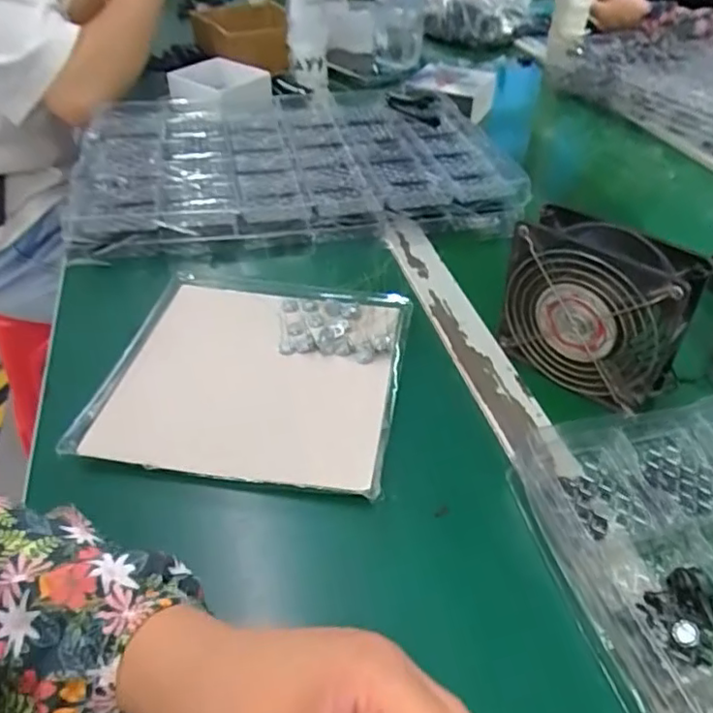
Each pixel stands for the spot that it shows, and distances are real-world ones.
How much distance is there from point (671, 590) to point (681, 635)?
2.4 cm

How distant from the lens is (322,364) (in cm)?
47.0

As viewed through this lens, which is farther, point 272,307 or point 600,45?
point 600,45

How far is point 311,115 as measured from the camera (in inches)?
32.61

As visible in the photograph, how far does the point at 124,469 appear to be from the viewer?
385 mm

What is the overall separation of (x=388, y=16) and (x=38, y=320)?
0.900 metres

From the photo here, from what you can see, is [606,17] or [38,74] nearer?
[38,74]

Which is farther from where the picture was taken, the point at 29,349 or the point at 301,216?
the point at 29,349

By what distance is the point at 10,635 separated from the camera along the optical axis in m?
0.238

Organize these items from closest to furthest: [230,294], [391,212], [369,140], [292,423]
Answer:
[292,423] < [230,294] < [391,212] < [369,140]

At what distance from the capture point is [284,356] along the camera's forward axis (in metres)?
0.473

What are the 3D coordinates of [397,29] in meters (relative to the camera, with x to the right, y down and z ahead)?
(0.085, -0.674, 1.258)

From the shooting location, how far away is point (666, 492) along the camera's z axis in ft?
1.189

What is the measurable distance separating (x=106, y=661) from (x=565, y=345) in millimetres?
351

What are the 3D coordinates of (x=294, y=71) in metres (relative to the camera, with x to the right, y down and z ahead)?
(-0.102, -0.474, 1.014)

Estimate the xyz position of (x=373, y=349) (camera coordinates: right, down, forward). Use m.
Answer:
(0.013, -0.006, 0.465)

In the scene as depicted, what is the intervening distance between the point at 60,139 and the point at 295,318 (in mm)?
700

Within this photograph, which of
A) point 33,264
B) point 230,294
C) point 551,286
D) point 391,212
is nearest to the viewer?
point 551,286

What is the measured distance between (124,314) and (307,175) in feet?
0.813

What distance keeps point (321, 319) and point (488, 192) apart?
255 mm

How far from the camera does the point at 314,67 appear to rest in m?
1.021

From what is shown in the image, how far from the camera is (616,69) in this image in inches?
38.38

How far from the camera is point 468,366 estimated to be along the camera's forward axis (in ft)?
1.553
